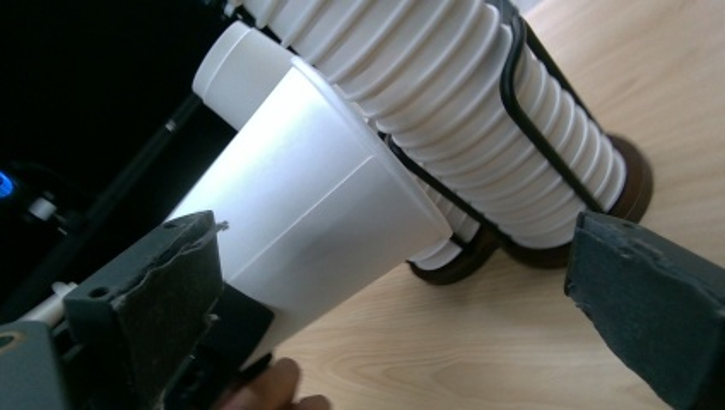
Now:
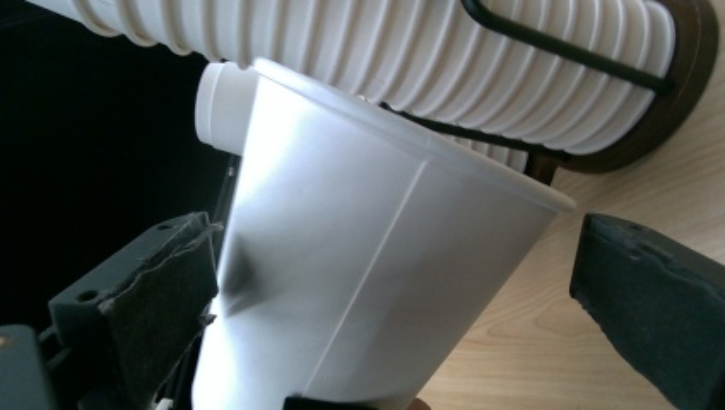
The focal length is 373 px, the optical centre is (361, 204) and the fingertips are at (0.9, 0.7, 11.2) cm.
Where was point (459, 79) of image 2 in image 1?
[467, 145]
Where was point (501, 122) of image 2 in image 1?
[479, 194]
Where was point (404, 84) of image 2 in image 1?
[422, 127]
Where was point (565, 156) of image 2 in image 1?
[509, 242]
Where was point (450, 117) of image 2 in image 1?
[440, 171]
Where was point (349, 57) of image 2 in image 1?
[389, 84]
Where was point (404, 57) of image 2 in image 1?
[437, 106]
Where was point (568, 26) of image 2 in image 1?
[562, 141]
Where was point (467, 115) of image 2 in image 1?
[455, 176]
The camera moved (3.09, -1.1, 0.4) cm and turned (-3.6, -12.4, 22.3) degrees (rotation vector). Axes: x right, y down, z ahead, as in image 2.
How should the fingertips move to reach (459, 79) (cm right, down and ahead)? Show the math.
In image 1: (467, 145)
Lens distortion: small
Without the rotation = (467, 145) rotated by (3.6, 12.4, -22.3) degrees = (522, 59)
Disparity in x = 522 - 459 = 63 px
Pixels from centre = 522 - 361 = 161 px
Depth = (focal length * move right - pixels from centre * move ahead) / disparity = (373 * 3.09 - 161 * 0.4) / 63 = (1152.57 - 64.4) / 63 = 1088.17 / 63 = 17.3 cm
Right of the camera = (x - centre x) * depth / focal length = (459 - 361) * 17.3 / 373 = 4.5 cm
Down from the camera = (y - centre y) * depth / focal length = (79 - 204) * 17.3 / 373 = -5.8 cm
From the fingertips = (right, down, depth) - fingertips = (4.5, -5.8, 17.3) - (0.9, 0.7, 11.2) = (3.6, -6.5, 6.1) cm
Between the fingers? no
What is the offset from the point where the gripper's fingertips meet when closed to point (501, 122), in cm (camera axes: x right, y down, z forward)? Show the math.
In image 1: (479, 194)
Lens distortion: small
Without the rotation = (479, 194) rotated by (3.6, 12.4, -22.3) degrees = (556, 103)
Disparity in x = 556 - 501 = 55 px
Pixels from centre = 556 - 361 = 195 px
Depth = (focal length * move right - pixels from centre * move ahead) / disparity = (373 * 3.09 - 195 * 0.4) / 55 = (1152.57 - 78) / 55 = 1074.57 / 55 = 19.5 cm
Right of the camera = (x - centre x) * depth / focal length = (501 - 361) * 19.5 / 373 = 7.3 cm
Down from the camera = (y - centre y) * depth / focal length = (122 - 204) * 19.5 / 373 = -4.3 cm
From the fingertips = (right, down, depth) - fingertips = (7.3, -4.3, 19.5) - (0.9, 0.7, 11.2) = (6.4, -5.0, 8.3) cm
Between the fingers? no
